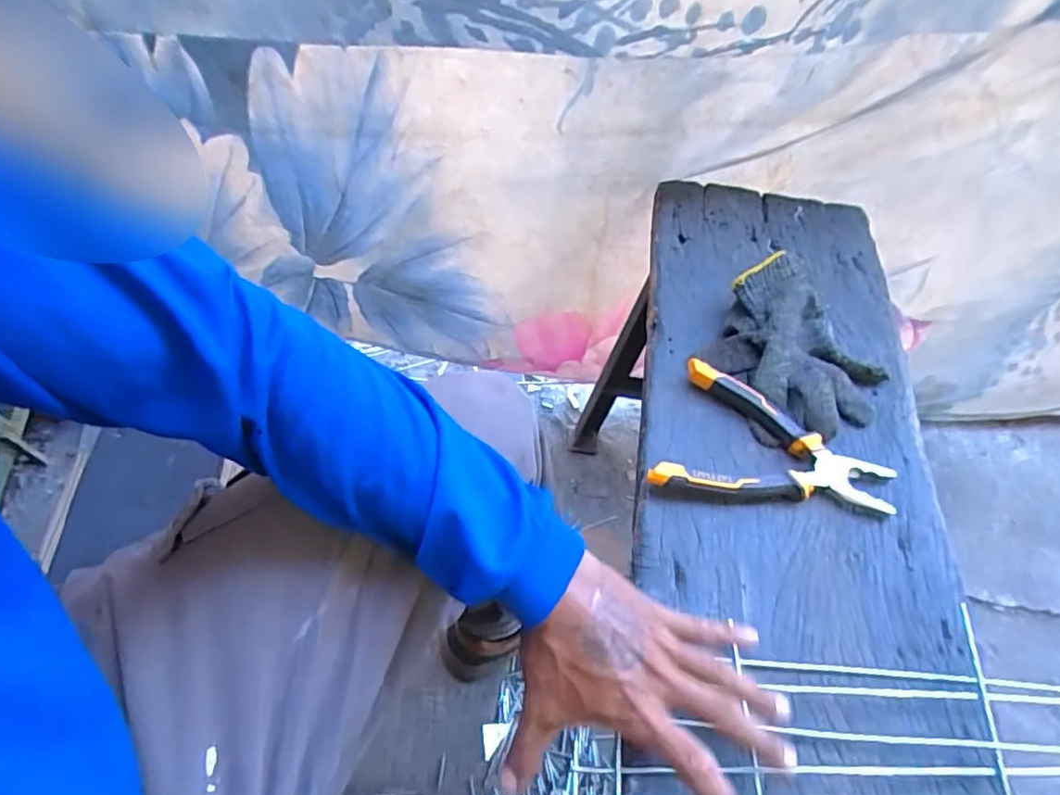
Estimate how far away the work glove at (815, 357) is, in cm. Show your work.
Opposite edges: (742, 271), (863, 427)
Actual size across the line of sight ≈ 18.5 cm
Size in pixels = √((863 − 742)² + (427 − 271)²) = 197 px
Focal length ≈ 600 px
Distance from the camera = focal length × actual size ÷ size in pixels = 600 × 18.5 ÷ 197 = 56.3 cm
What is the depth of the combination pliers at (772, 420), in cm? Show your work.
Opposite edges: (688, 360), (895, 512)
Actual size across the line of sight ≈ 21.7 cm
Size in pixels = √((895 − 688)² + (512 − 360)²) = 257 px
Distance from the camera = focal length × actual size ÷ size in pixels = 600 × 21.7 ÷ 257 = 50.7 cm
